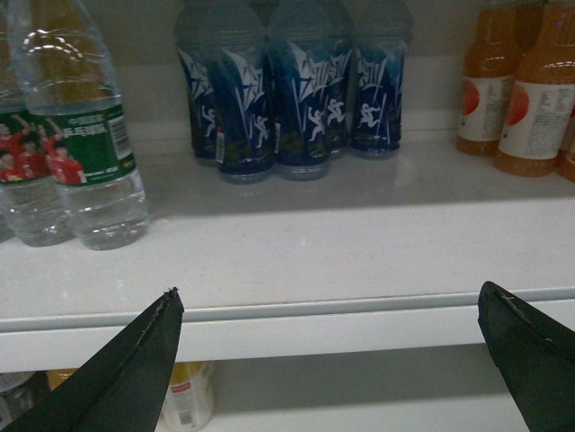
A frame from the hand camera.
Query: L/R offset to the white label located at (184, 396) from the tips?
Result: Left 6 inches.
Query: what's the forward distance to the white label located at (184, 396) from the fingertips along the approach axis
Result: 8 inches.
